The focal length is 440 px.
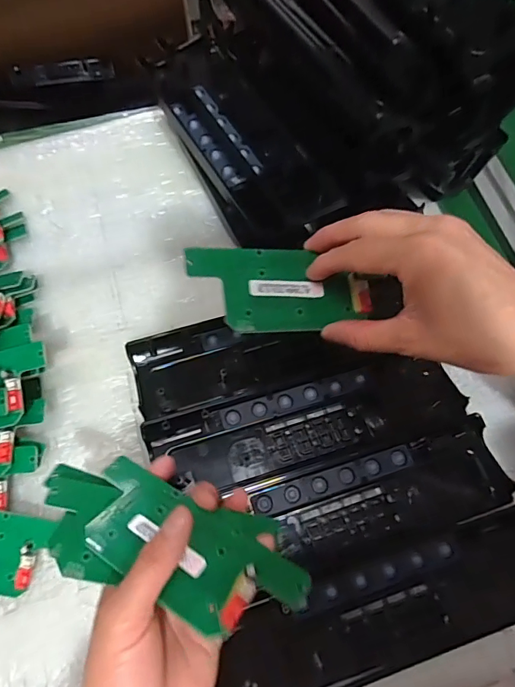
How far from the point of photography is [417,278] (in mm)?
221

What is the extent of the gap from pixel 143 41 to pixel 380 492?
1.271m

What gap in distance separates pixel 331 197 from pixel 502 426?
0.241 meters

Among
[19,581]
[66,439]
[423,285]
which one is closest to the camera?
[423,285]

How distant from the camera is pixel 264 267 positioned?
0.918 ft

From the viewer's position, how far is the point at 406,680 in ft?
0.961

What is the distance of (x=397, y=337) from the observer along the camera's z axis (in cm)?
24.7

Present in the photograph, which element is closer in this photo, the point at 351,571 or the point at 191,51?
the point at 351,571

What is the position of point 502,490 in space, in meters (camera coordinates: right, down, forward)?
(0.186, 0.111, 0.336)

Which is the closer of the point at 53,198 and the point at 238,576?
the point at 238,576

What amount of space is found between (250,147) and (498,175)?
0.875 feet

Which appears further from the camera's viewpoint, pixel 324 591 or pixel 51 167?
pixel 51 167

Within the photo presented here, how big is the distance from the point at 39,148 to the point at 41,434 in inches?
12.07

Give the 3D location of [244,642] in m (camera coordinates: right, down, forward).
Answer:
(-0.009, 0.199, 0.296)

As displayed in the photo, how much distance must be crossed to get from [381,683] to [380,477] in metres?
0.131

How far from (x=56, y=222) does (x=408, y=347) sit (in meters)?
0.353

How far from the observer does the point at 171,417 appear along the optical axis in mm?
340

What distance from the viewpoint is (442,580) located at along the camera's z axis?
31.4 cm

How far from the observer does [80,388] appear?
0.369 meters

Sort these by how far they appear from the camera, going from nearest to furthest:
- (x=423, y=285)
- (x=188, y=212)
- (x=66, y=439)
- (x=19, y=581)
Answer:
1. (x=423, y=285)
2. (x=19, y=581)
3. (x=66, y=439)
4. (x=188, y=212)

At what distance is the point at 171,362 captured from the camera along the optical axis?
1.206 feet

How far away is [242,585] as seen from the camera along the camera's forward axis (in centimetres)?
22.4

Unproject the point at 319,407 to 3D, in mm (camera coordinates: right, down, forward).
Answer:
(50, 52, 359)
